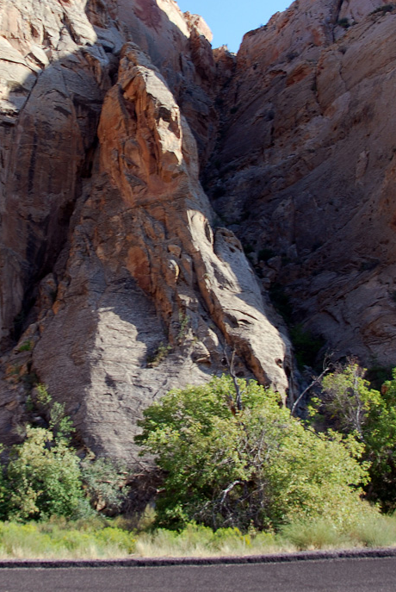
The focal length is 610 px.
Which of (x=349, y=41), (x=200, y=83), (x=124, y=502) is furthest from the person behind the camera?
(x=200, y=83)

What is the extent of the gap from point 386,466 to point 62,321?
1355 cm

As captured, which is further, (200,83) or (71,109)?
(200,83)

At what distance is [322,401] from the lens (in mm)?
23574

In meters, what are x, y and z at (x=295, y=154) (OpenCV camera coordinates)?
(6.41, -9.35, 39.91)

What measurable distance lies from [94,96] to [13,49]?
5.36 m

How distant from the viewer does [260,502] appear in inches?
648

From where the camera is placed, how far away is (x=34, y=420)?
23002mm

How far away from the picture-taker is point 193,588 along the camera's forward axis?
9.21m

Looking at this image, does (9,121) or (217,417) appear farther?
(9,121)

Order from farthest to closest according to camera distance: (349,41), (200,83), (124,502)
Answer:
(200,83)
(349,41)
(124,502)

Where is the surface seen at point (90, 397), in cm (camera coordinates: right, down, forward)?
(-398, 367, 2279)

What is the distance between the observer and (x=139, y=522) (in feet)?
58.5

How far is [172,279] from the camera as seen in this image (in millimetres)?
26254

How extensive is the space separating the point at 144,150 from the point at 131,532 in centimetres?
1869

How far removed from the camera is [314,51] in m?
45.9

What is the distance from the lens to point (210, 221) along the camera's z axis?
30.3 meters

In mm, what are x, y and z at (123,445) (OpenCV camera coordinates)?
(-2629, 5084, 21760)

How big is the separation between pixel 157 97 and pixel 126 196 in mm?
5411

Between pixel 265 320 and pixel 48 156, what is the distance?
14.4 metres

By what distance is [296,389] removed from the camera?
2647 centimetres

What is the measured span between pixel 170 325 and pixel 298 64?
93.4ft

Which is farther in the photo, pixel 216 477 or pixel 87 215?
pixel 87 215
